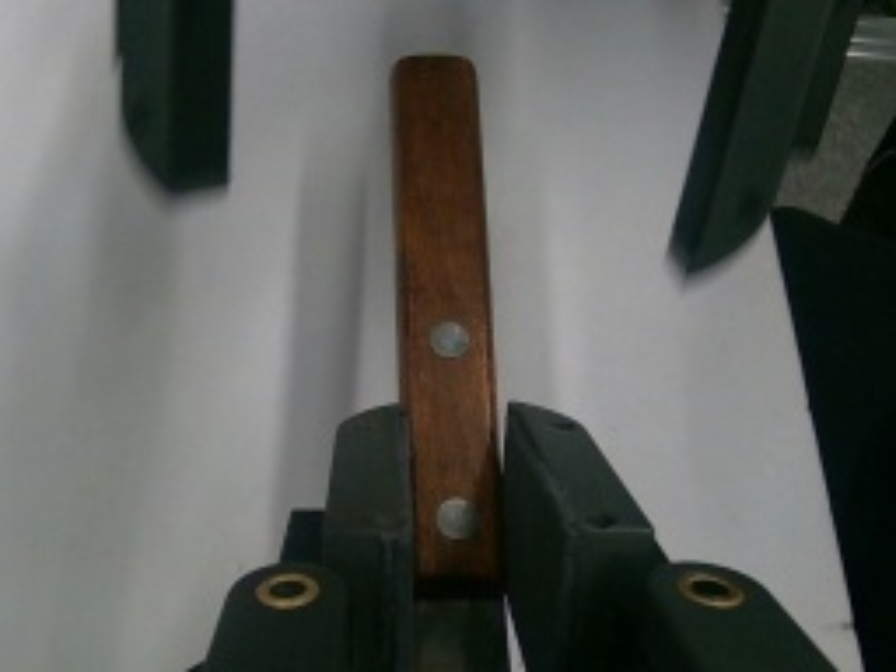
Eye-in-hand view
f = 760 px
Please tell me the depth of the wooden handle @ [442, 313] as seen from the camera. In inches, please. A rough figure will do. Approx. 4 inches.
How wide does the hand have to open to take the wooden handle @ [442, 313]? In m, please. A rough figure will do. Approx. 0.01 metres.
